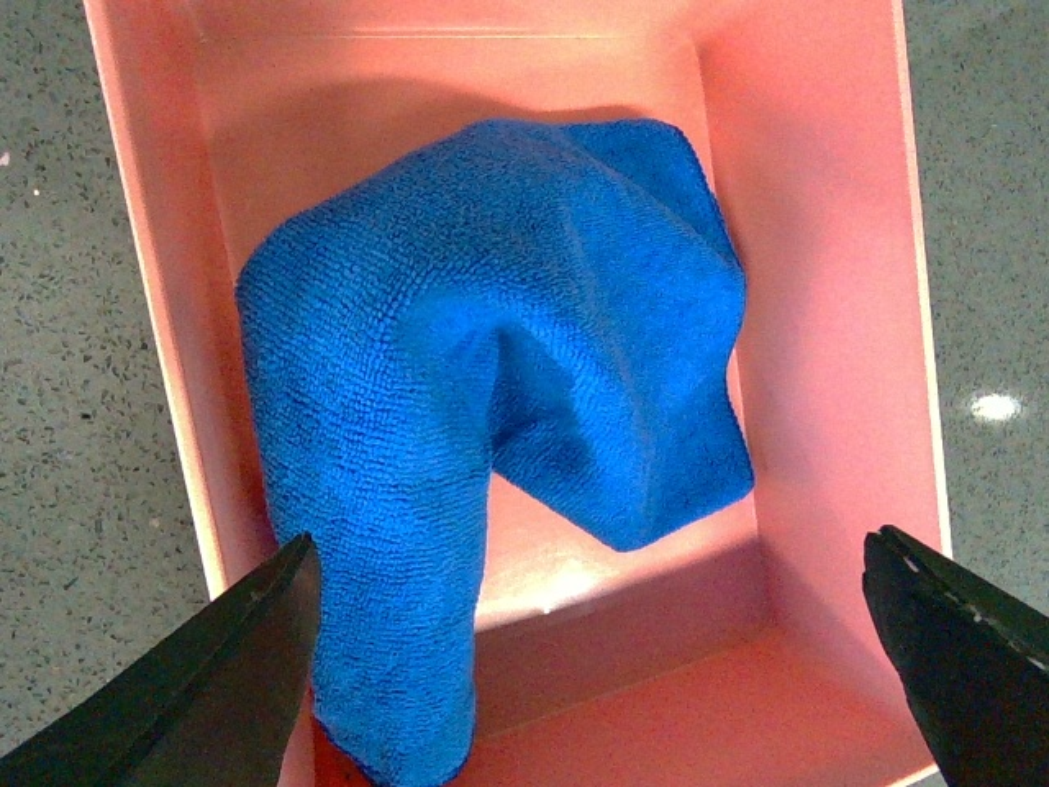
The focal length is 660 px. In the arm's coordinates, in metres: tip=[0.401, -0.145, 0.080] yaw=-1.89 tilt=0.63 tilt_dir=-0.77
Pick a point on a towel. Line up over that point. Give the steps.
Towel: at (477, 377)
Going straight down, the gripper lands at: (453, 489)
Error right in the picture: about 0.007 m
Error up in the picture: about 0.032 m
Picture right, in the arm's axes = (cos(yaw), sin(yaw)) = (cos(-1.89), sin(-1.89)) = (-0.314, -0.949)
Picture up, in the arm's axes = (-sin(yaw), cos(yaw)) = (0.949, -0.314)
Move = error right * picture right + error up * picture up = 0.007 * (-0.314, -0.949) + 0.032 * (0.949, -0.314) = (0.028, -0.017) m
Goal = tip + move = (0.401, -0.145) + (0.028, -0.017) = (0.429, -0.162) m
Distance to move = sqrt(0.028^2 + (-0.017)^2) = 0.033 m
Lined up to begin with (within 0.02 m)? 0.033 >= 0.02, so no
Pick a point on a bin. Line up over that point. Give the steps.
Bin: at (820, 295)
Going straight down, the gripper lands at: (453, 489)
Error right in the picture: about 0.145 m
Error up in the picture: about 0.070 m
Picture right, in the arm's axes = (cos(yaw), sin(yaw)) = (cos(-1.89), sin(-1.89)) = (-0.314, -0.949)
Picture up, in the arm's axes = (-sin(yaw), cos(yaw)) = (0.949, -0.314)
Move = error right * picture right + error up * picture up = 0.145 * (-0.314, -0.949) + 0.070 * (0.949, -0.314) = (0.021, -0.160) m
Goal = tip + move = (0.401, -0.145) + (0.021, -0.160) = (0.422, -0.305) m
Distance to move = sqrt(0.021^2 + (-0.160)^2) = 0.161 m
Lined up to begin with (within 0.02 m)? 0.161 >= 0.02, so no
